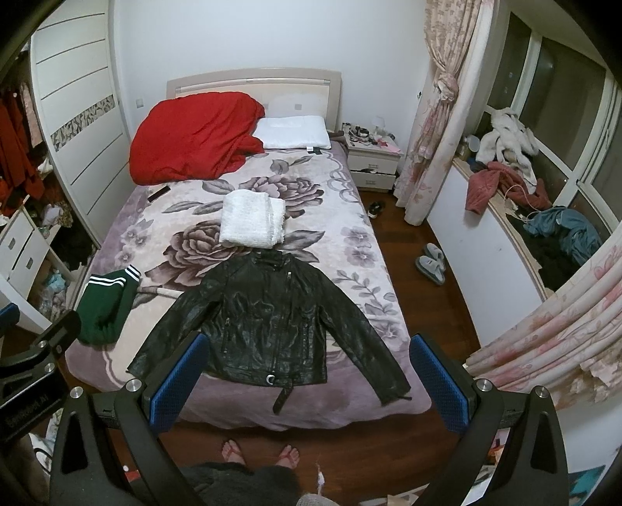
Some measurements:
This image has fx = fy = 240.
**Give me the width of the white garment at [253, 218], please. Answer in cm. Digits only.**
26.6

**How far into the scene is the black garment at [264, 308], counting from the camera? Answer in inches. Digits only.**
31.7

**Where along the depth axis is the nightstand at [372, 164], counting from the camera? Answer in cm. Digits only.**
185.3

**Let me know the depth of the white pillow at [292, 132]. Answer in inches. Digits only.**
61.0

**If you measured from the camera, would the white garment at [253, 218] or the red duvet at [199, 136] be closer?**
white garment

